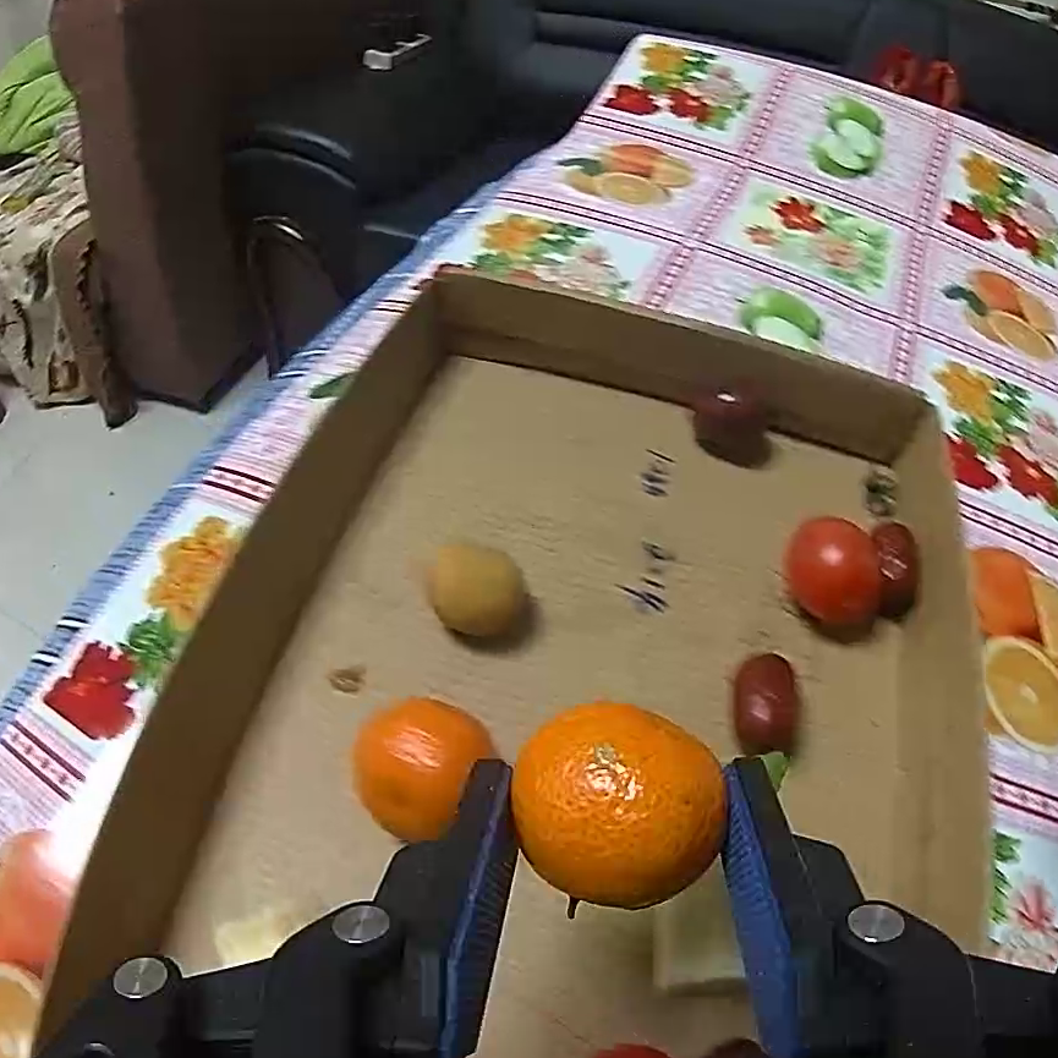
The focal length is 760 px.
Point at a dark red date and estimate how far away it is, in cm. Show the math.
Pixel: (898, 557)
Opposite edges: (893, 524), (902, 619)
Size in pixels = √((902 - 893)² + (619 - 524)²) = 95 px
Physical size ≈ 3.3 cm
Distance = focal length · physical size / size in pixels = 760 · 3.3 / 95 = 26.4 cm
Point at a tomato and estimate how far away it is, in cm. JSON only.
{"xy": [832, 570], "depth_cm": 22.5}
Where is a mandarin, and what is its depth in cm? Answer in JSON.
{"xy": [619, 805], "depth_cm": 10.3}
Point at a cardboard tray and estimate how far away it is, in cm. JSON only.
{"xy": [248, 617], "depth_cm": 19.6}
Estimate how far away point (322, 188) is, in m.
1.052
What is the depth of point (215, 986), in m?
0.069
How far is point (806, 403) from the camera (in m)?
0.283
